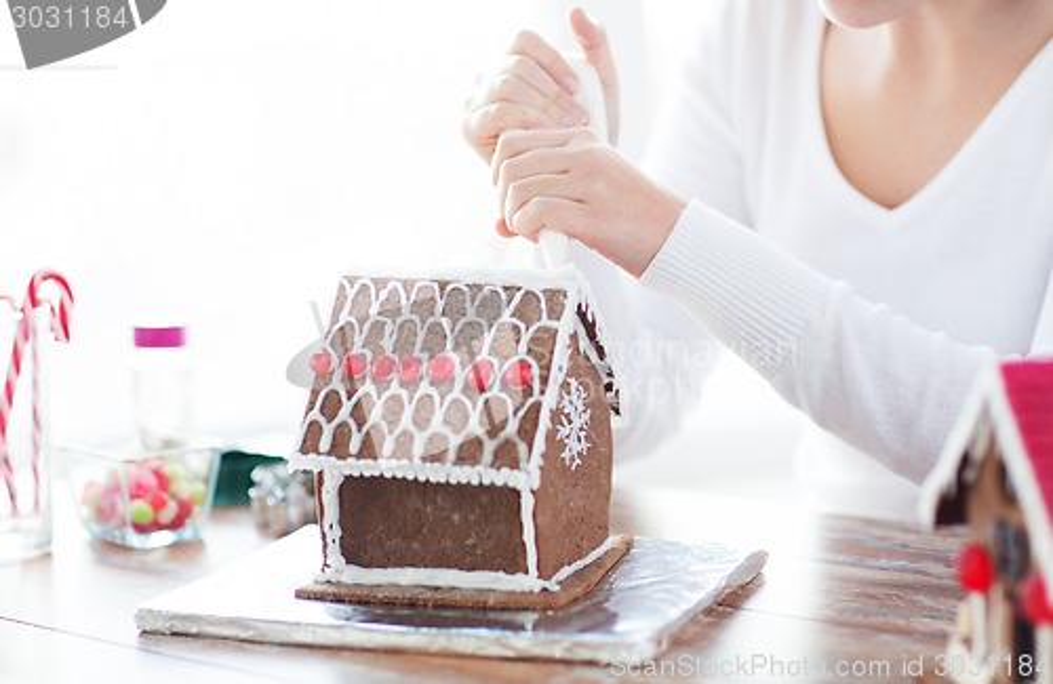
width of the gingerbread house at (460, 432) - 0.16 metres
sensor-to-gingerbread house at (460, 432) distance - 1.22 metres
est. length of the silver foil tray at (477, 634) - 0.33 metres
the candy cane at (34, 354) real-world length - 0.14 metres
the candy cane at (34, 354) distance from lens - 1.43 metres
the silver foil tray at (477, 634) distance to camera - 1.20 metres
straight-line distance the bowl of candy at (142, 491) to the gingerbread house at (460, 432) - 0.30 metres
